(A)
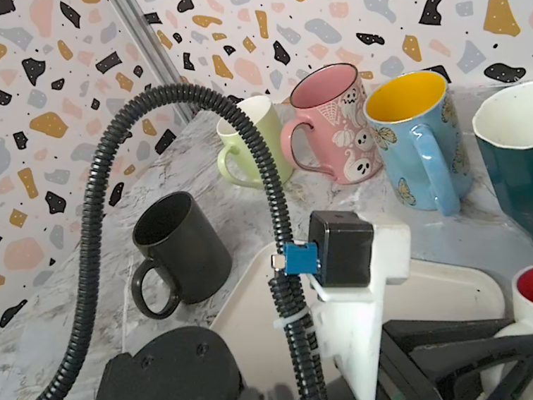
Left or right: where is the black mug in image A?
Left
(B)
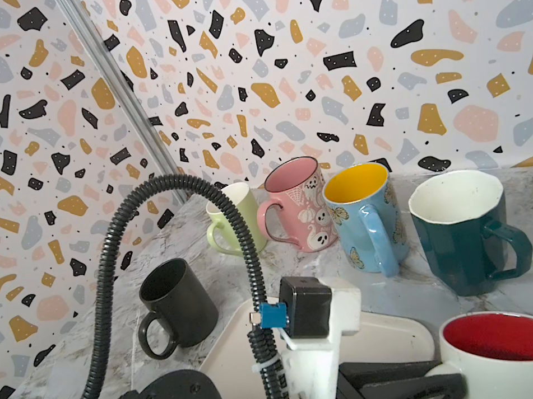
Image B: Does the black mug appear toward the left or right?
Left
